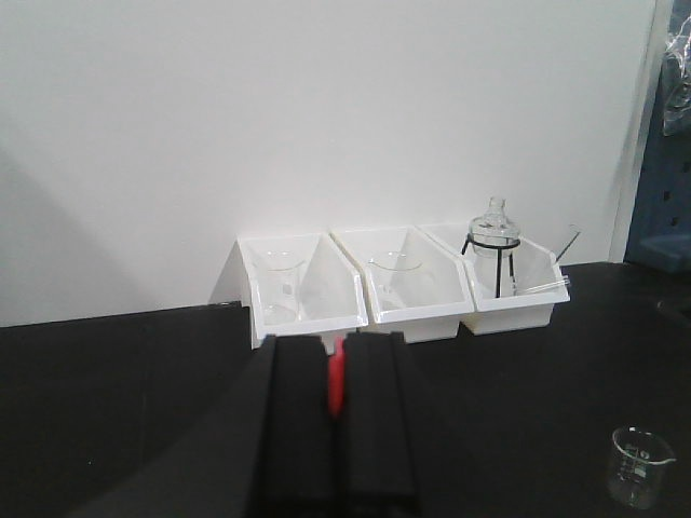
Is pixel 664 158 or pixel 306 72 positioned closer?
pixel 306 72

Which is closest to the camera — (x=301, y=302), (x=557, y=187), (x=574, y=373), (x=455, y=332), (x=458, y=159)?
(x=574, y=373)

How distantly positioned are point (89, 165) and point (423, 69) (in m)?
0.536

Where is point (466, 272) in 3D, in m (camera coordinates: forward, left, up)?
(0.782, -0.196, -0.054)

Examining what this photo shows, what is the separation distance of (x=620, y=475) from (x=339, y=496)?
21.38 inches

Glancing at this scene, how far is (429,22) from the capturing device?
0.847 metres

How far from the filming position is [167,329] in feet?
2.639

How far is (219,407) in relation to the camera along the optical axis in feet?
0.294

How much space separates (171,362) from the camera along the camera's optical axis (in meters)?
0.725

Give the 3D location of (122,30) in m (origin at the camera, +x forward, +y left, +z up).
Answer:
(0.733, 0.288, 0.280)

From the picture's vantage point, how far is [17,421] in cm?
60.6

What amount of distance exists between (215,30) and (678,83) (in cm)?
78.2

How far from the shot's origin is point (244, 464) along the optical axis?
0.073 meters

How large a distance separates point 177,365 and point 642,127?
0.919m

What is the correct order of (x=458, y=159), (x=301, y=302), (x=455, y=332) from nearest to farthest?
(x=455, y=332), (x=301, y=302), (x=458, y=159)

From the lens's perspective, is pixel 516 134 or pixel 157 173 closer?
pixel 157 173

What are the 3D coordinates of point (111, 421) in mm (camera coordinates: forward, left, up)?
(611, 252, -212)

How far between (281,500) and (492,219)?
793 mm

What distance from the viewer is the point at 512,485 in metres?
0.528

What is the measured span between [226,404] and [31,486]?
550 mm

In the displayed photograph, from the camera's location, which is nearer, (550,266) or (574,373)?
(574,373)

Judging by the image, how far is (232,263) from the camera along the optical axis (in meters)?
0.883

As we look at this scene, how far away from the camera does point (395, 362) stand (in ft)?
0.340
